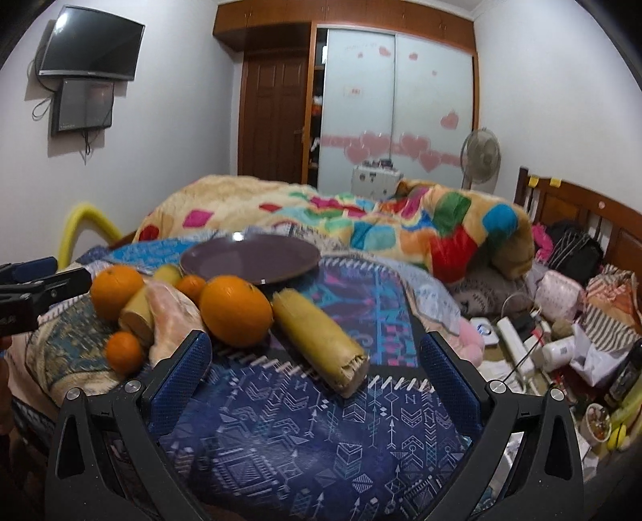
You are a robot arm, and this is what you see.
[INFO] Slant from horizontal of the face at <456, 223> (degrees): 77
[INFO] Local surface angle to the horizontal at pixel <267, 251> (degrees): 6
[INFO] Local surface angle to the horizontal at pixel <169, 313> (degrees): 18
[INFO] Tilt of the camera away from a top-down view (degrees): 68
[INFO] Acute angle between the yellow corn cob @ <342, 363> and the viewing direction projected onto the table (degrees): 37
